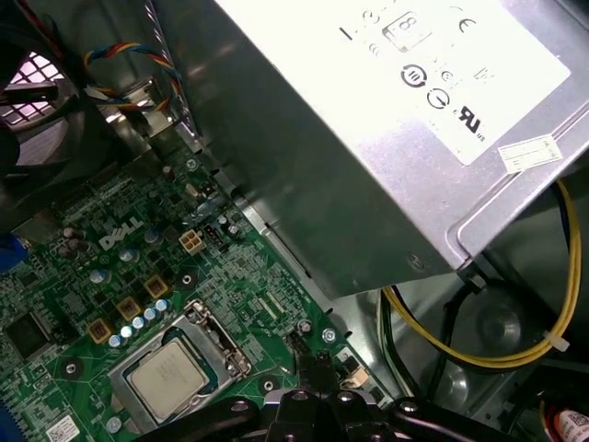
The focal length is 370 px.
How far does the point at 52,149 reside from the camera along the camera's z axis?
160mm

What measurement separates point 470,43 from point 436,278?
6.67 inches

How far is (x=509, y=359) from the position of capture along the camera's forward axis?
15.7cm

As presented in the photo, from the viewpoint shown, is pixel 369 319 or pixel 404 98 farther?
pixel 369 319

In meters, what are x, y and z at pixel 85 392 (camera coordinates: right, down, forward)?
(-0.112, 0.089, 0.192)

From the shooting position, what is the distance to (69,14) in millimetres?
138

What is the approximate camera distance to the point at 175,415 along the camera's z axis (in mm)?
189

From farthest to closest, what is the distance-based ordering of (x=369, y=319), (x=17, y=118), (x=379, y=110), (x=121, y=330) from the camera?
(x=369, y=319) > (x=121, y=330) > (x=17, y=118) > (x=379, y=110)

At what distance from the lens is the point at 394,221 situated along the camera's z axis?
0.088 m

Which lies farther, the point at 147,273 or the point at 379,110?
the point at 147,273

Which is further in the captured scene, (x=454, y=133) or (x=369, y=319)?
(x=369, y=319)

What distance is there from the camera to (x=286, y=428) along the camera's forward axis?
0.291ft

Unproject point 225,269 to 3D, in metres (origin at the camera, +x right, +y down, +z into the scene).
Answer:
(-0.041, 0.026, 0.215)

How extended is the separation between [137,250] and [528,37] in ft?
0.671

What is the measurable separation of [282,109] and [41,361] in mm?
194

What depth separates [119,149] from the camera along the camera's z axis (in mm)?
167

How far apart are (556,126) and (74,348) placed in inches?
9.19

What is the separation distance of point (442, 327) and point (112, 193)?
0.722 ft

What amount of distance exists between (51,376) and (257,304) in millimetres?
115

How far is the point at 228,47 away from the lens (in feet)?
0.336

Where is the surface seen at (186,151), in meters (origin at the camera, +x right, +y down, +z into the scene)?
(-0.069, -0.047, 0.231)

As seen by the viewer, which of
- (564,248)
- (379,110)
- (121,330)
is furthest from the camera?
(121,330)

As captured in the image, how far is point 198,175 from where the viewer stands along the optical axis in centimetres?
22.8
